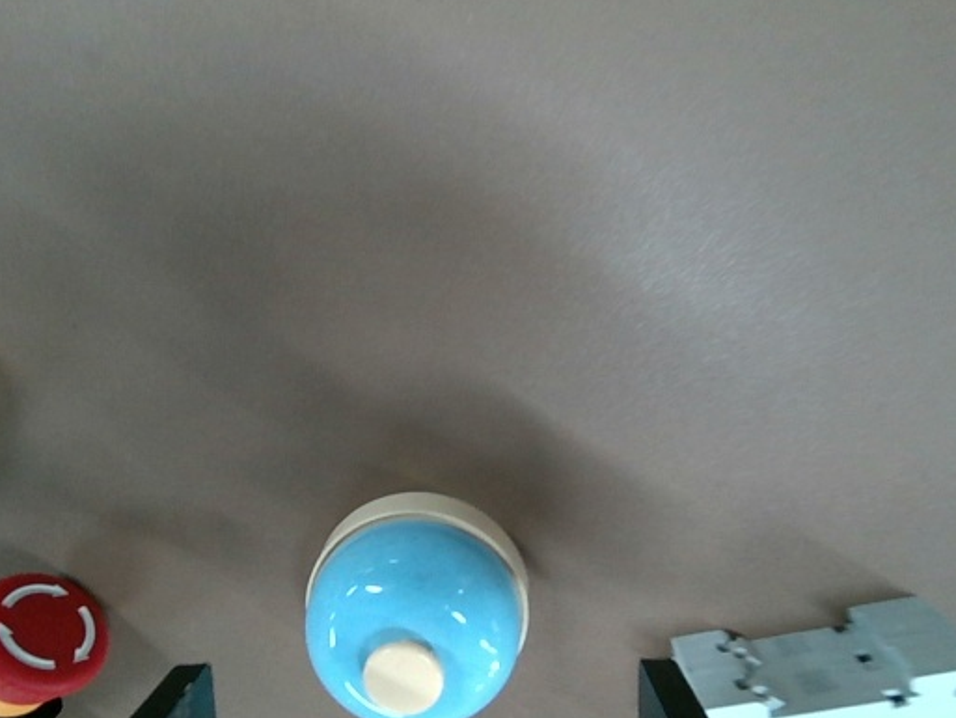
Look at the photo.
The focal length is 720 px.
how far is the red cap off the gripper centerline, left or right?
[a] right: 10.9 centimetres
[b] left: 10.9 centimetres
b
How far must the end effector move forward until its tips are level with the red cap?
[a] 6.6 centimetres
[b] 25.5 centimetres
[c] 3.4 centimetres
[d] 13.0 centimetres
c
